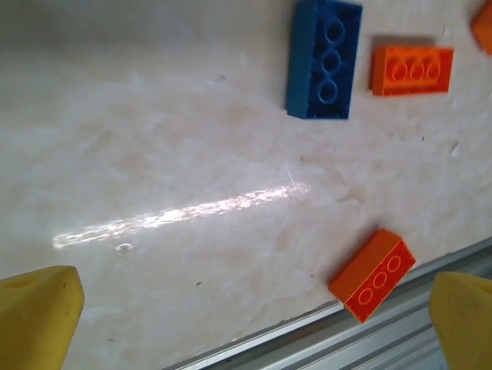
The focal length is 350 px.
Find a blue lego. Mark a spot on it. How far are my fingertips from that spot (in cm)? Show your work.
Where the fingertips would meet: at (256, 287), depth ≈ 9.4 cm
Blue lego: at (326, 30), depth ≈ 18.6 cm
Ahead = object depth - fingertip depth = 18.6 - 9.4 = 9.2 cm
Right of the fingertips ≈ 3.8 cm
Down from the fingertips ≈ -10.2 cm
Straight-line distance = sqrt(ahead^2 + right^2 + down^2) = sqrt(9.2^2 + 3.8^2 + (-10.2)^2) = 14.3 cm
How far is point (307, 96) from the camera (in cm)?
19.2
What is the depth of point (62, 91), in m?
0.159
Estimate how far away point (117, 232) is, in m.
0.186
